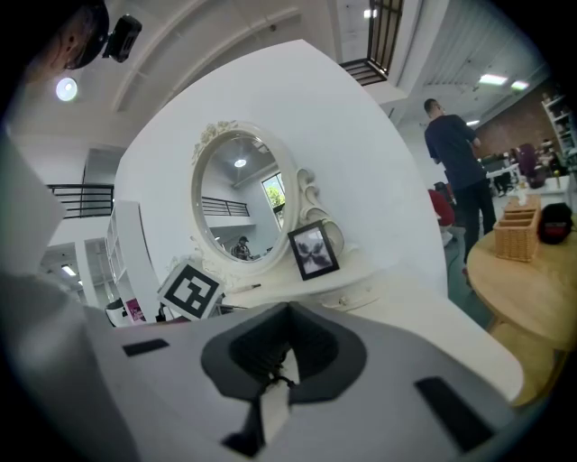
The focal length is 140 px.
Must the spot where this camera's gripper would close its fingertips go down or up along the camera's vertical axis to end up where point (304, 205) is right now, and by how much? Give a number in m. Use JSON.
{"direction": "up", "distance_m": 0.138}

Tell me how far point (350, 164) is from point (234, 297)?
2.174ft

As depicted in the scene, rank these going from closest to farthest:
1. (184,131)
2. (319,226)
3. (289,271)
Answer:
(319,226) < (289,271) < (184,131)

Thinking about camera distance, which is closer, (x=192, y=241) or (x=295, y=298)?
(x=295, y=298)

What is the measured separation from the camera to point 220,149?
1.801ft

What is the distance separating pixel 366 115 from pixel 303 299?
2.130 feet

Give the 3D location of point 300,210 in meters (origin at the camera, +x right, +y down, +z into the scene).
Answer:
(0.035, -0.068, 0.431)

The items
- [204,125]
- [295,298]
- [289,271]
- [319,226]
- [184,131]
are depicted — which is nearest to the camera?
[295,298]

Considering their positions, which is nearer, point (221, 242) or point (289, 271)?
point (289, 271)

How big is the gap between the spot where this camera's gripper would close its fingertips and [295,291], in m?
0.26

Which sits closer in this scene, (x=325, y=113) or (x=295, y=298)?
(x=295, y=298)

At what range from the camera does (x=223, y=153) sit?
55.0 centimetres

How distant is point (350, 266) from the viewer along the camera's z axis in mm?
356

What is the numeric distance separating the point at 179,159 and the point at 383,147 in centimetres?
100.0

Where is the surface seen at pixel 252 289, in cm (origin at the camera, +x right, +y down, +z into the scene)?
(-14.8, 23.0, 51.3)

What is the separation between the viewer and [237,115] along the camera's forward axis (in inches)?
18.93

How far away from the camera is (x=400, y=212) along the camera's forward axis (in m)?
0.36

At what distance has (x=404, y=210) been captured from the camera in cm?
36.1

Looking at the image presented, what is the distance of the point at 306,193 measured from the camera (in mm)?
419

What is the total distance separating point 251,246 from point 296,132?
1.545ft

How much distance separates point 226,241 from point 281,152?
1.404 ft

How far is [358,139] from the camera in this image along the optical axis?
0.38 m

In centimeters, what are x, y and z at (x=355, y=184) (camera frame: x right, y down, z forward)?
(21.1, -15.2, 39.9)

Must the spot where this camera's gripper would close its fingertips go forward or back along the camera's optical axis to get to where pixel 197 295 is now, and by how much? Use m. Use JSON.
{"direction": "forward", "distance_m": 0.031}

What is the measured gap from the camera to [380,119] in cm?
35.5

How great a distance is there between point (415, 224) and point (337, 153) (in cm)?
34.8

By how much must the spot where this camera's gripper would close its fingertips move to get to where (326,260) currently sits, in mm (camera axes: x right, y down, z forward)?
(112, 28, 267)
